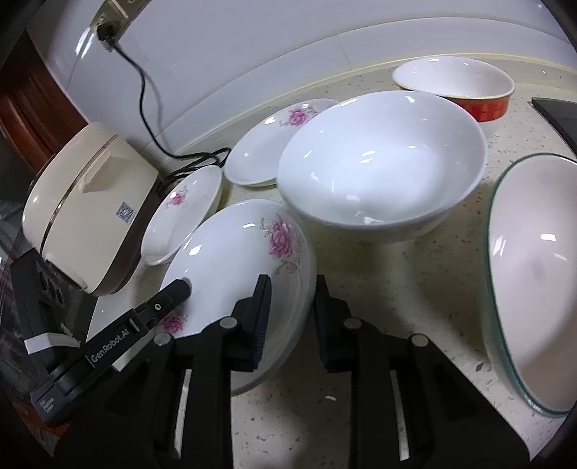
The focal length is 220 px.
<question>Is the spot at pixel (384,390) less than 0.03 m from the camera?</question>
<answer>Nope.</answer>
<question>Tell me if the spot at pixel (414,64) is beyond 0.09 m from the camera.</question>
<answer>Yep.</answer>
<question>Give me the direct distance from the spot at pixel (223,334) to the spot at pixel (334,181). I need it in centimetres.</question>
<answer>~10.6 cm.</answer>
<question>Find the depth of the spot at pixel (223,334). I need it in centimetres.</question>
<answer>~7.0 cm.</answer>
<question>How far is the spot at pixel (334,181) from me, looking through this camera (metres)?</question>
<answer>~0.135 m.</answer>
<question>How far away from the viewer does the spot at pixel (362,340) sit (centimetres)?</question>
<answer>~6.6 cm.</answer>
